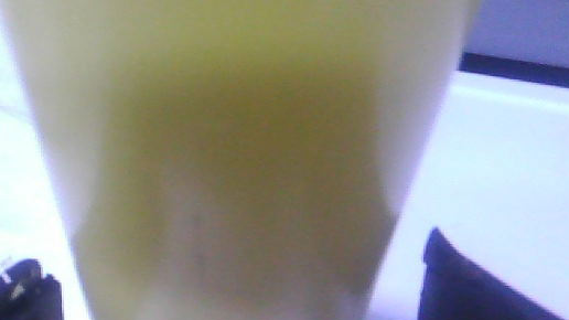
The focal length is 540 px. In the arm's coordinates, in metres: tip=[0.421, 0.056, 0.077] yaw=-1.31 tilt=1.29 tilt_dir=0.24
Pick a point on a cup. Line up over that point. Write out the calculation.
Cup: pixel (237, 59)
Where the gripper would land: (239, 295)
Offset right in the picture ≈ -0.003 m
Offset up in the picture ≈ -0.008 m, after correcting for the viewing angle (in raw pixels, the point is above the landing spot)
Picture right, in the arm's axes = (cos(yaw), sin(yaw)) = (cos(-1.31), sin(-1.31)) = (0.258, -0.966)
Picture up, in the arm's axes = (-sin(yaw), cos(yaw)) = (0.966, 0.258)
Move = offset right × picture right + offset up × picture up = -0.003 × (0.258, -0.966) + (-0.008) × (0.966, 0.258) = (-0.009, 0.001) m
Target = tip + move = (0.421, 0.056) + (-0.009, 0.001) = (0.412, 0.057) m
Distance to move = √((-0.009)² + 0.001²) = 0.009 m
Lined up already (within 0.02 m)? 0.009 < 0.02, so yes
